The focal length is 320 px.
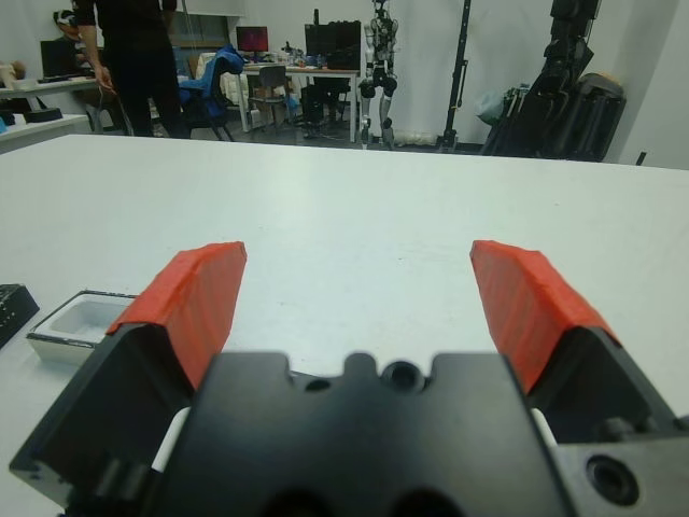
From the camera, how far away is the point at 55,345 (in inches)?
7.50

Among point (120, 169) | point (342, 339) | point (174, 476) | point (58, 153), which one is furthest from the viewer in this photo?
point (58, 153)

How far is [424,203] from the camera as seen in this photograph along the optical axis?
41.3cm

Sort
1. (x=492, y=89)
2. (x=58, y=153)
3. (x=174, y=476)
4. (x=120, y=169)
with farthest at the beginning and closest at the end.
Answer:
1. (x=492, y=89)
2. (x=58, y=153)
3. (x=120, y=169)
4. (x=174, y=476)

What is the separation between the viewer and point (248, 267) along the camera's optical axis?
0.293m

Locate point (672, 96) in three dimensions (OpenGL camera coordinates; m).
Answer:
(2.098, 1.207, -2.037)

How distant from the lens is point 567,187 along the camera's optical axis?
1.506ft

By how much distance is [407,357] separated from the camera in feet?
0.687

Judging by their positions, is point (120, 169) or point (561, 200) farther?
point (120, 169)

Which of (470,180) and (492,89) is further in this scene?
(492,89)

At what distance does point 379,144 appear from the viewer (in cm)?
321.2

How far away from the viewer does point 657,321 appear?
24.0cm

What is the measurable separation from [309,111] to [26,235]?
11.921ft

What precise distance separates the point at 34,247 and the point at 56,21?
3900mm

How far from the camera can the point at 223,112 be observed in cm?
254.1

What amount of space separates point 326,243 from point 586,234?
0.283 meters

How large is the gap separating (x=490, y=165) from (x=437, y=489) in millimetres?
590

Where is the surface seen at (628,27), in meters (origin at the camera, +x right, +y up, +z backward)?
(2.010, 1.851, -2.261)

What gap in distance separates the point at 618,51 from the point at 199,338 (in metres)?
3.530

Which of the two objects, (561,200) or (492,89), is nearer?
(561,200)

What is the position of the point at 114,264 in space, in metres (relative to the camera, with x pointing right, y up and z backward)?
(-0.224, 0.014, -0.297)

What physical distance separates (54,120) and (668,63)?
3221 mm

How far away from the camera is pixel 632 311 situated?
0.248m
